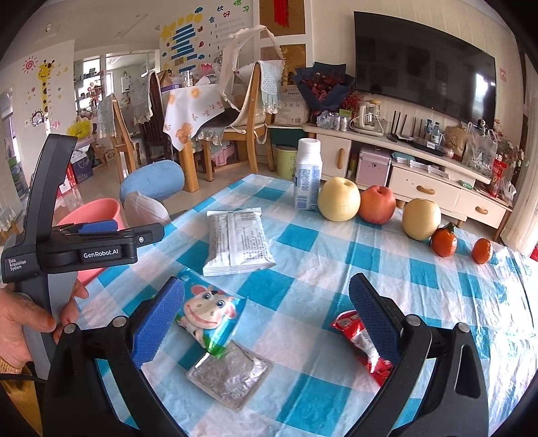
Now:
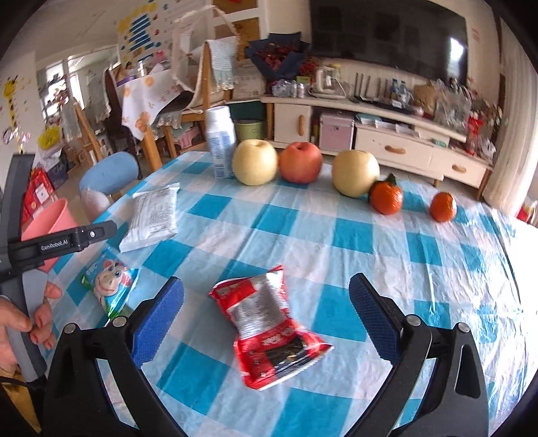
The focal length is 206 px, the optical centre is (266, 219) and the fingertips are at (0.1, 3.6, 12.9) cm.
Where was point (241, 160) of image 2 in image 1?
[331, 197]
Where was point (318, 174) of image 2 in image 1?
[391, 217]
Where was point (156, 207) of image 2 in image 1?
[246, 232]
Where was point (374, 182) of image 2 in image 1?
[437, 228]
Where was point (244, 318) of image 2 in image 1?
[368, 344]
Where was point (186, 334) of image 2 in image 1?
[306, 365]
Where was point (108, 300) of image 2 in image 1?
[209, 333]
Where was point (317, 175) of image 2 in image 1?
[390, 218]
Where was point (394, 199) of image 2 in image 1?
[452, 245]
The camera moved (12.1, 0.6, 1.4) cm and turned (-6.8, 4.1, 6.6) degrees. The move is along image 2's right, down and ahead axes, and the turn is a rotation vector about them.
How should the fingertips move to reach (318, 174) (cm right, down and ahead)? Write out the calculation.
Match in image 1: (391, 217)
Lens distortion: too large to triangulate
Depth ≈ 34.6 cm
Right of the camera ≈ 9.2 cm
Down from the camera ≈ -7.7 cm
From the fingertips = (right, down, depth) - fingertips = (9.2, -7.7, 34.6) - (0.1, 3.6, 12.9) = (9.1, -11.3, 21.7) cm
Would closing now pinch that exact spot? no
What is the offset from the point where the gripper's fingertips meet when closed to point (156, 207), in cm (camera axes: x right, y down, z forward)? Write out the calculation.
Match in image 1: (246, 232)
Lens distortion: too large to triangulate
Depth ≈ 29.1 cm
Right of the camera ≈ -17.1 cm
Down from the camera ≈ -1.8 cm
From the fingertips = (right, down, depth) - fingertips = (-17.1, -1.8, 29.1) - (0.1, 3.6, 12.9) = (-17.2, -5.4, 16.2) cm
Would closing now pinch that exact spot? no
